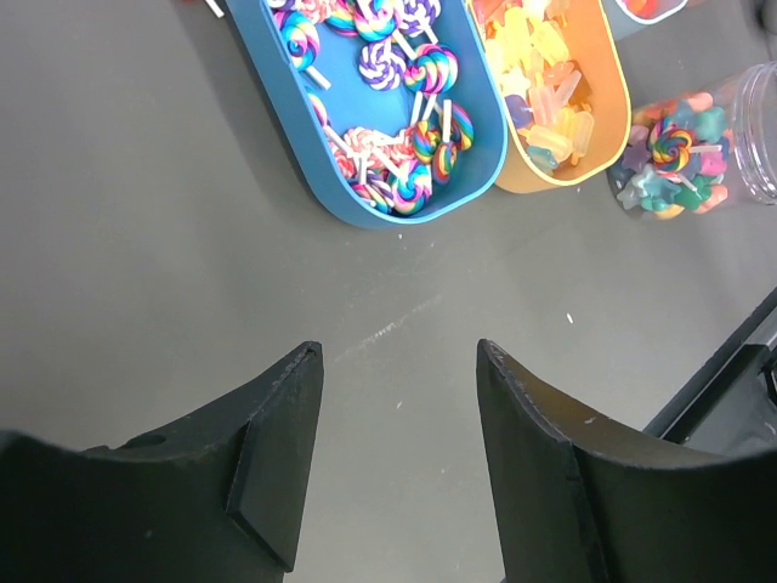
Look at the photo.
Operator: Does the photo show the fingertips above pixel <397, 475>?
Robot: yes
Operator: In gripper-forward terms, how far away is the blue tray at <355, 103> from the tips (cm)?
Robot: 14.8
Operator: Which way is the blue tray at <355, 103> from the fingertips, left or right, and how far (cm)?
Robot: left 2.3
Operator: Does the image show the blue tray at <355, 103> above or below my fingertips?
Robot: above
